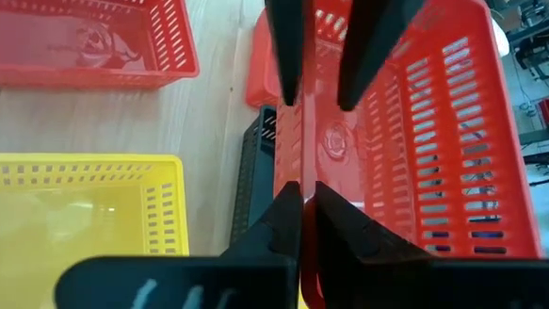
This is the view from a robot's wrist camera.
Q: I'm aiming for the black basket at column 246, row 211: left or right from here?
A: Left.
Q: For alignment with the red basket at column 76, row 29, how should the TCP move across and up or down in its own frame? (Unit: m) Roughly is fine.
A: Left 0.18 m; up 0.05 m.
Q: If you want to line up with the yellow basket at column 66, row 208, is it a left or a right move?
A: Left.
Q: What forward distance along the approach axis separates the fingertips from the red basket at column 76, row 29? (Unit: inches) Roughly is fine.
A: 7 in.
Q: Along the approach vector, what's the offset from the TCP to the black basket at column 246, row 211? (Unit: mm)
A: 146 mm.
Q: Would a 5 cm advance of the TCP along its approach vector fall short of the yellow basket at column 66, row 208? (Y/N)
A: Y.
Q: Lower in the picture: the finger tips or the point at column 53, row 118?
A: The finger tips.
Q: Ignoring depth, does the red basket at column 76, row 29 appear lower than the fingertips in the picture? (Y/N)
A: N.
